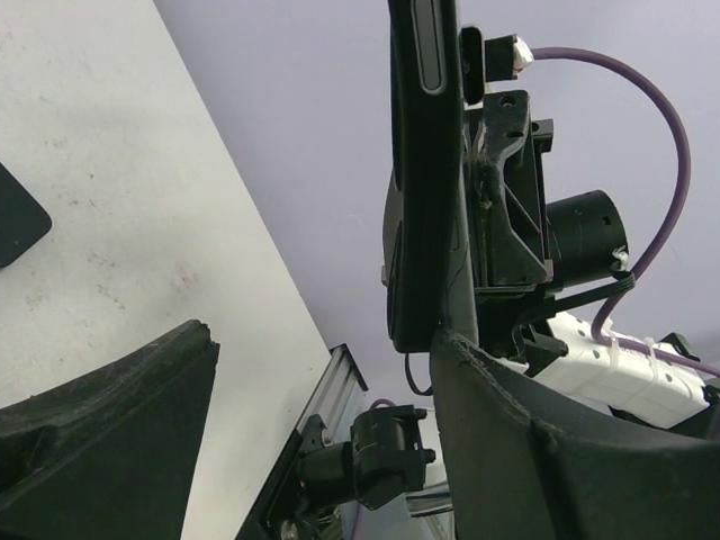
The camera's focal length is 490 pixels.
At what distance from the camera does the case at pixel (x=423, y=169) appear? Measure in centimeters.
10.9
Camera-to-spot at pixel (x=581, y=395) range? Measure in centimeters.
40.8
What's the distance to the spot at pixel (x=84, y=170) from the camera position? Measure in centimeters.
41.7
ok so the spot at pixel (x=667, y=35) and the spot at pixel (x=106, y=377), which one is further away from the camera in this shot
spot at pixel (x=667, y=35)
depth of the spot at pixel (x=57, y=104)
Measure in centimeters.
41.8
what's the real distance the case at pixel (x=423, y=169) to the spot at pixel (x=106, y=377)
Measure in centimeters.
8.0
